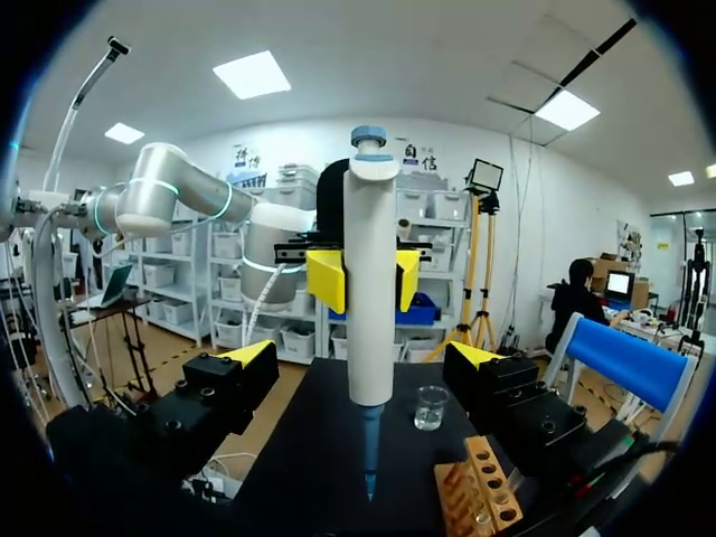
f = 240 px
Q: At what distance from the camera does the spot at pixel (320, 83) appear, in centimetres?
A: approx. 171.2 centimetres
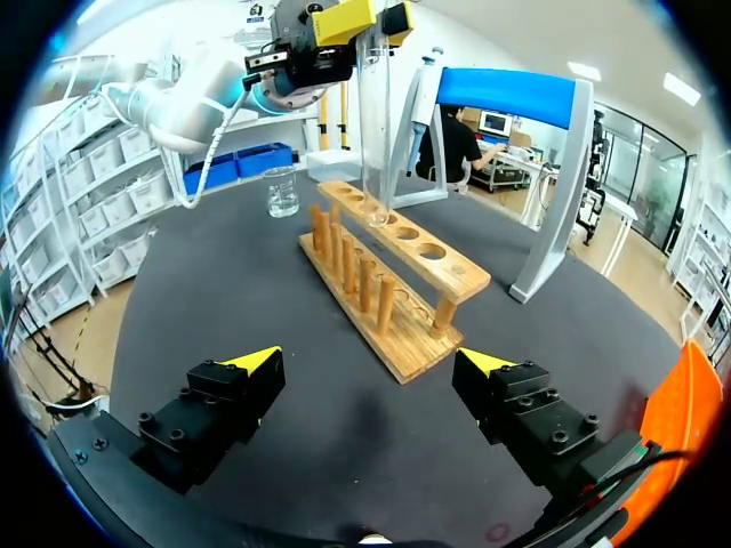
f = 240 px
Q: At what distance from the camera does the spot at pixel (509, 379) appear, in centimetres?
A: approx. 6.4 centimetres
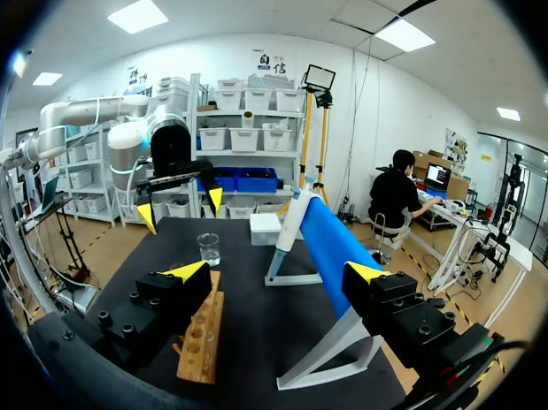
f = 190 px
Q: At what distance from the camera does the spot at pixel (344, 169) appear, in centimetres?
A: approx. 250.2 centimetres
